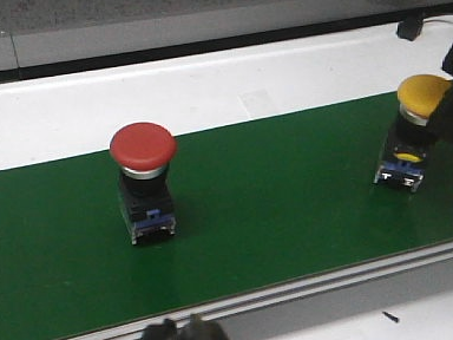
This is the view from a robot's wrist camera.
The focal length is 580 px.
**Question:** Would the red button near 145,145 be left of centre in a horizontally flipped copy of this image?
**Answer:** no

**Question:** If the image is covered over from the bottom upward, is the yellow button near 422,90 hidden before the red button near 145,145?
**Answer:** no

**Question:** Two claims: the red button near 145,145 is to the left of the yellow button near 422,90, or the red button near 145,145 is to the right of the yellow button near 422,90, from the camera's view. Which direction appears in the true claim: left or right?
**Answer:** left

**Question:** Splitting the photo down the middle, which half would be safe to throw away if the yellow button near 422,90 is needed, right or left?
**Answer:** left

